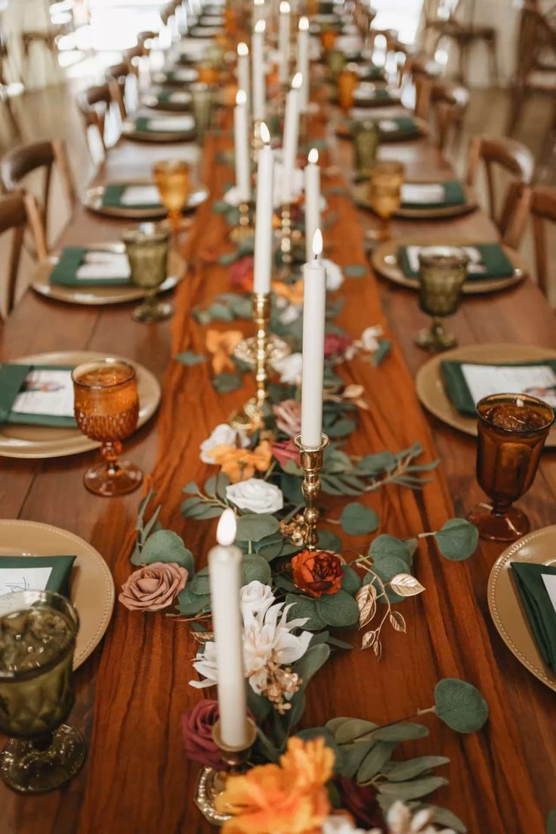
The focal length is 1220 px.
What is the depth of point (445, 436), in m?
1.787
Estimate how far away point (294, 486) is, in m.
1.595
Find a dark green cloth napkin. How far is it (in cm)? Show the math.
Position in the image: (488, 257)
Opposite edges: (397, 262), (511, 263)
Size in the image = √((511 - 397)² + (263 - 262)²) = 114 px
Actual size ≈ 21.3 cm
Distance = focal length · actual size / size in the image = 1220 · 21.3 / 114 = 227.9 cm
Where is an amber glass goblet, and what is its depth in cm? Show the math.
Position in the image: (109, 422)
Opposite edges: (102, 360), (115, 494)
Size in the image = √((115 - 102)² + (494 - 360)²) = 135 px
Actual size ≈ 18.1 cm
Distance = focal length · actual size / size in the image = 1220 · 18.1 / 135 = 163.6 cm
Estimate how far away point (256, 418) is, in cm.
175.0
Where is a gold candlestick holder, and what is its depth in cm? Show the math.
Position in the image: (260, 361)
Opposite edges: (250, 430), (267, 293)
Size in the image = √((267 - 250)² + (430 - 293)²) = 138 px
Actual size ≈ 19.8 cm
Distance = focal length · actual size / size in the image = 1220 · 19.8 / 138 = 175.0 cm
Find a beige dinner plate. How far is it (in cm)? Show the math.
Position in the image: (469, 287)
Opposite edges: (371, 255), (526, 273)
Size in the image = √((526 - 371)² + (273 - 255)²) = 156 px
Actual size ≈ 29.8 cm
Distance = focal length · actual size / size in the image = 1220 · 29.8 / 156 = 233.1 cm
